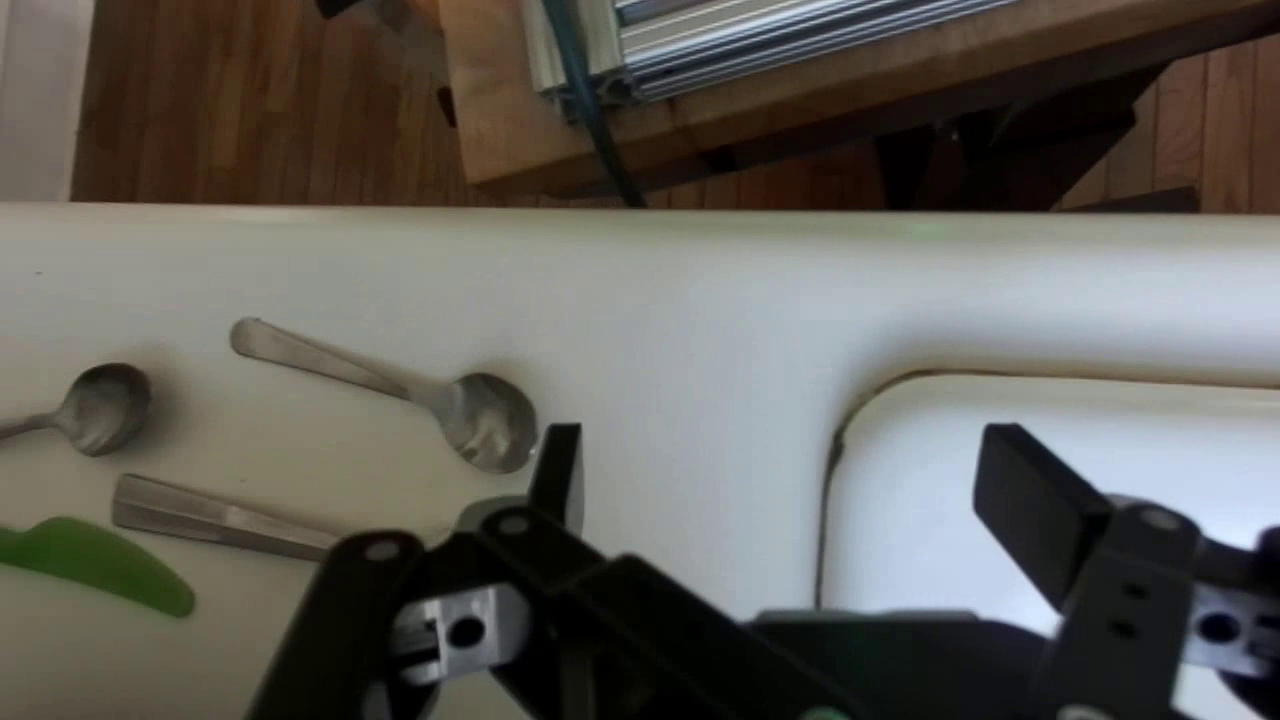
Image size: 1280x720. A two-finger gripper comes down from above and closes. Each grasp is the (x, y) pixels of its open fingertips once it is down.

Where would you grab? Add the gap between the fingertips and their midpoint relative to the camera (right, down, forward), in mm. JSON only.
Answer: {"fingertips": [[113, 340], [117, 480]], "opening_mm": 53, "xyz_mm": [-200, 17, 277]}

